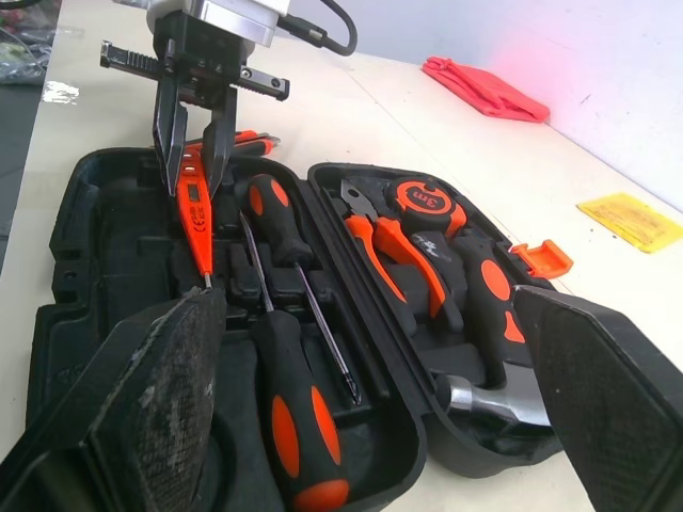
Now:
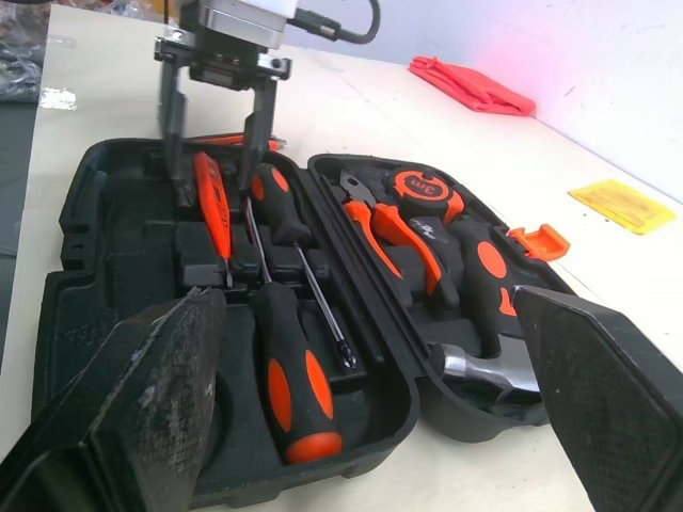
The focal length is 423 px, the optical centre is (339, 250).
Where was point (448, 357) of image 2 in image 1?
[454, 390]
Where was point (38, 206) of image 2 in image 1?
[27, 221]
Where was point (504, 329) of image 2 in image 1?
[509, 356]
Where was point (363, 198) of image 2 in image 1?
[364, 212]
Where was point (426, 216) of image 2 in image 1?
[428, 231]
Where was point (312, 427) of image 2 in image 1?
[319, 474]
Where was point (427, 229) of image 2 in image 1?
[430, 246]
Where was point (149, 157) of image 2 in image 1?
[143, 167]
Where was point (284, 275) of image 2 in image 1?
[285, 300]
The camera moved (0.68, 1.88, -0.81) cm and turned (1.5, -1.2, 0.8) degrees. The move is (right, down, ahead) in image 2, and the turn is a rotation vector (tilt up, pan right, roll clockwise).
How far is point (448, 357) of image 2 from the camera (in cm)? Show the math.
Match in image 1: (454, 390)
Lens distortion: small
With the camera's turn undone = (454, 390) rotated by (-1.5, 1.2, -0.8) degrees = (467, 402)
Disparity in y = 402 − 357 = 45 px
Pixels from centre = 402 − 250 = 152 px
Depth = (focal length × move down − pixels from centre × move ahead) / disparity = (423 × 1.88 − 152 × (-0.81)) / 45 = (795.24 − (-123.12)) / 45 = 918.36 / 45 = 20.4 cm
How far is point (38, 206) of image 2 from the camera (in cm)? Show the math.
Match in image 1: (27, 221)
Lens distortion: small
With the camera's turn undone = (27, 221) rotated by (-1.5, 1.2, -0.8) degrees = (41, 237)
Disparity in y = 237 − 206 = 31 px
Pixels from centre = 237 − 250 = -13 px
Depth = (focal length × move down − pixels from centre × move ahead) / disparity = (423 × 1.88 − (-13) × (-0.81)) / 31 = (795.24 − 10.53) / 31 = 784.71 / 31 = 25.3 cm
